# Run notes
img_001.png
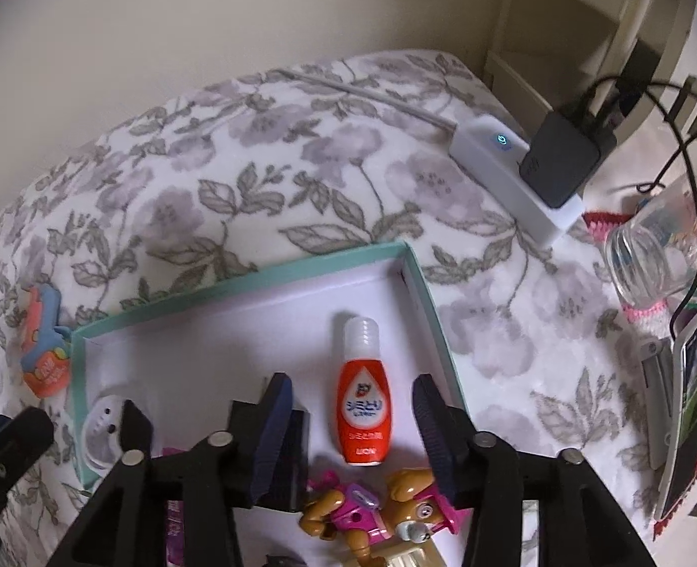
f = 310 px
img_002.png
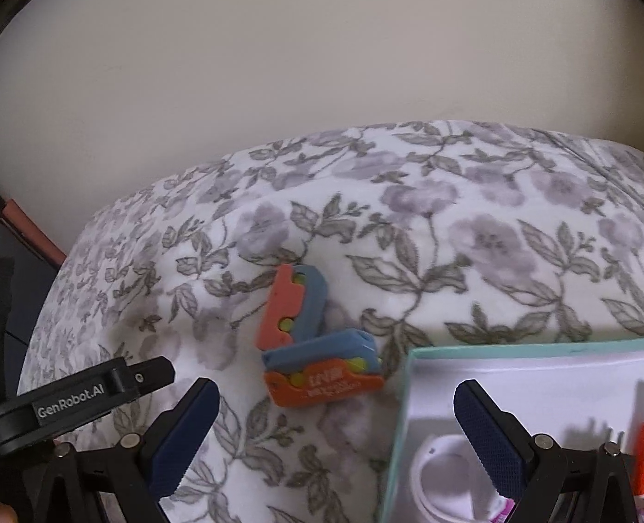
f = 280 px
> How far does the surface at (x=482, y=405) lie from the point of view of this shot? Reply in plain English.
The surface at (x=482, y=405) lies at roughly 7.4 cm from the camera.
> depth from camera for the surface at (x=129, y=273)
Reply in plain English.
The estimated depth of the surface at (x=129, y=273) from the camera is 34.6 cm.
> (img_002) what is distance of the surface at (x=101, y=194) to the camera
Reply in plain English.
Measured from the camera, the surface at (x=101, y=194) is 59.7 cm away.
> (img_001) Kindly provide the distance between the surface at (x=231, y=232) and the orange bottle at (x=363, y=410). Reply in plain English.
distance from the surface at (x=231, y=232) to the orange bottle at (x=363, y=410) is roughly 15.0 cm
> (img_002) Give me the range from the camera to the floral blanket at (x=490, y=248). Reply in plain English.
From the lens, the floral blanket at (x=490, y=248) is about 19.3 cm away.
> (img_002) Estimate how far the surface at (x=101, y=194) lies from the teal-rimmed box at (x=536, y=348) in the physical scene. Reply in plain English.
The estimated distance from the surface at (x=101, y=194) to the teal-rimmed box at (x=536, y=348) is 90.4 cm.
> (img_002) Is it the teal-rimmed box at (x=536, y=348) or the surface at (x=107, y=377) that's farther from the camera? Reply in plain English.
Looking at the teal-rimmed box at (x=536, y=348) and the surface at (x=107, y=377), the one further back is the teal-rimmed box at (x=536, y=348).
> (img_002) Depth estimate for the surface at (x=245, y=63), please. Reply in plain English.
From where the picture was taken, the surface at (x=245, y=63) is about 32.4 cm away.
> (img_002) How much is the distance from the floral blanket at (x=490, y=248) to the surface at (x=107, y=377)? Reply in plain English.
The distance separating the floral blanket at (x=490, y=248) and the surface at (x=107, y=377) is roughly 25.8 cm.
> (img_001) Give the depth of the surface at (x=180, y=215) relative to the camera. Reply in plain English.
In camera coordinates, the surface at (x=180, y=215) has a depth of 21.7 cm.
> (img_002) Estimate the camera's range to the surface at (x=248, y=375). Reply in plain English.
The surface at (x=248, y=375) lies at roughly 19.6 cm from the camera.
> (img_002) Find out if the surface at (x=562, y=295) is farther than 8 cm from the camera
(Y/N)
Y
